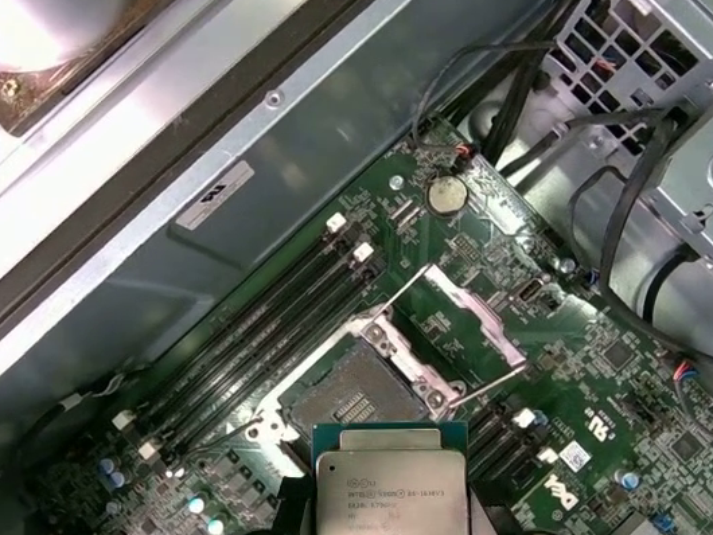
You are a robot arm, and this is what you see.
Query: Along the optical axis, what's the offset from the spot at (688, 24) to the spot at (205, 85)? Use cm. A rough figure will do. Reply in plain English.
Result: Approximately 11 cm.
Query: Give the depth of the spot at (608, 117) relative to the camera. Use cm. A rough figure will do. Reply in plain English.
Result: The depth is 28 cm.
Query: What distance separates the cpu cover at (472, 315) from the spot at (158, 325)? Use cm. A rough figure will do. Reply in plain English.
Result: 16 cm or so.
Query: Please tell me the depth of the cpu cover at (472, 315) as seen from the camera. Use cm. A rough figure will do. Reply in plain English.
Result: The depth is 28 cm.
